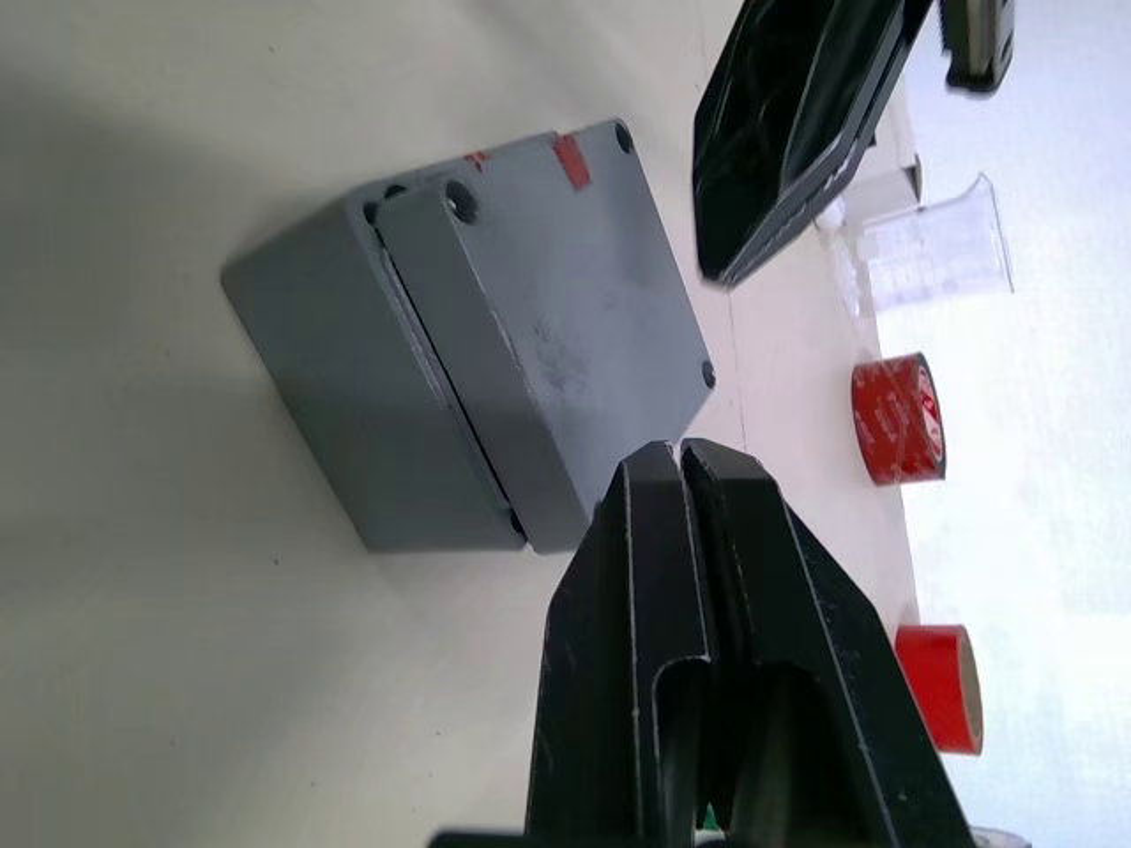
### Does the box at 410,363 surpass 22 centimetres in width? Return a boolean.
False

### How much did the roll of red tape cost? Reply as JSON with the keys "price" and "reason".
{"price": null, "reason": "The photo can't show what the tape cost."}

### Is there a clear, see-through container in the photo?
Yes, a clear container is standing in the background.

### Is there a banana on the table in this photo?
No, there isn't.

